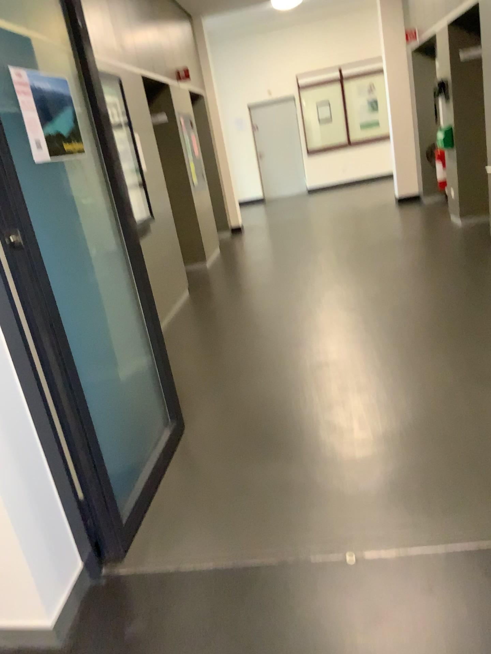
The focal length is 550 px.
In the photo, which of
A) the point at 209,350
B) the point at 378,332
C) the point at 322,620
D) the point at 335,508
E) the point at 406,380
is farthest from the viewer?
the point at 209,350

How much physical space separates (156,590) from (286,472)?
0.74 meters

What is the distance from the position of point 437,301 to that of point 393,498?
7.42ft

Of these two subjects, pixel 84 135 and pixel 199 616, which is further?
pixel 84 135

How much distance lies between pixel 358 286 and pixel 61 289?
10.7ft

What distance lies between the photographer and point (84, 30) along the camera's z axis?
2.21m

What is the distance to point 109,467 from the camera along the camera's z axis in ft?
6.86

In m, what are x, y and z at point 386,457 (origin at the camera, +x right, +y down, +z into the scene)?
(0.59, 0.56, 2.30)

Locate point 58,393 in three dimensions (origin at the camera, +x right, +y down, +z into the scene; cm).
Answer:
(-62, 22, 179)

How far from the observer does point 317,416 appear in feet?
8.94

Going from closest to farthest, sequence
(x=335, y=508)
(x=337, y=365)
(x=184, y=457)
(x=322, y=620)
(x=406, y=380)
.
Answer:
(x=322, y=620) < (x=335, y=508) < (x=184, y=457) < (x=406, y=380) < (x=337, y=365)

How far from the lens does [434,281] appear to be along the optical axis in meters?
4.44

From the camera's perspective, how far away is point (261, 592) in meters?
1.72

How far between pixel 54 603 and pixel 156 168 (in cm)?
394

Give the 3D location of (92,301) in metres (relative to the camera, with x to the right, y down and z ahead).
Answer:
(-0.59, -0.09, 2.09)

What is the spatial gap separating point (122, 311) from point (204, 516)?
0.92 metres

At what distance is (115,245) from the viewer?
2.38 m

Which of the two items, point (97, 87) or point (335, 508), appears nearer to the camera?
point (335, 508)

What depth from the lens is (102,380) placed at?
2.10 m

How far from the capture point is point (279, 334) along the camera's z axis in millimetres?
3922

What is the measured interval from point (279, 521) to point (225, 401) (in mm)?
1112

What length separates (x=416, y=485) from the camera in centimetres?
208

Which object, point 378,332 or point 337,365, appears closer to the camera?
point 337,365
